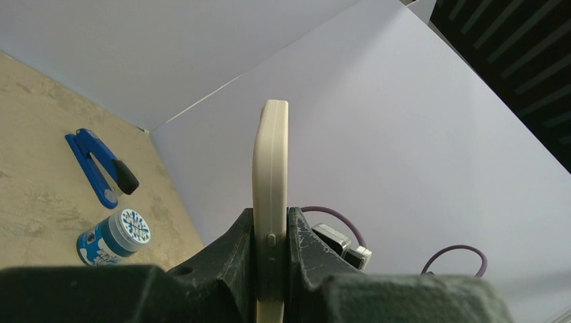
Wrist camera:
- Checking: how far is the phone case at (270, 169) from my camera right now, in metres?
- About 0.10 metres from the camera.
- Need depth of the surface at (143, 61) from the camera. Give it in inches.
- I'd estimate 27 inches.
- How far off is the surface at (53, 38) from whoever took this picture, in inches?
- Around 21 inches.
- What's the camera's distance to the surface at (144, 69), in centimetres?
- About 71 centimetres.
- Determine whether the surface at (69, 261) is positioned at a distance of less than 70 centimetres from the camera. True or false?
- true
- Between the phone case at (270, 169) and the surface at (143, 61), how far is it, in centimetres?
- I get 72 centimetres.
